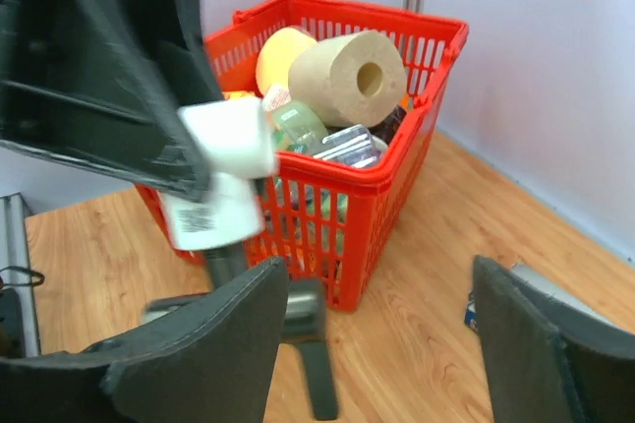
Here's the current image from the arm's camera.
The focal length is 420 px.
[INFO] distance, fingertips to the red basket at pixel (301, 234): 0.29 meters
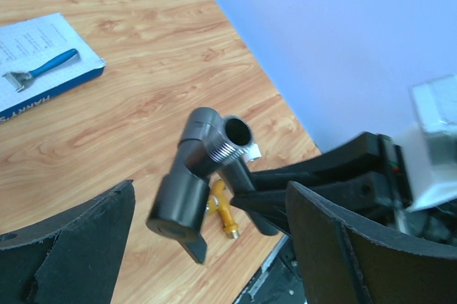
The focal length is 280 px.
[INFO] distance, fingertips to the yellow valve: 0.34 meters
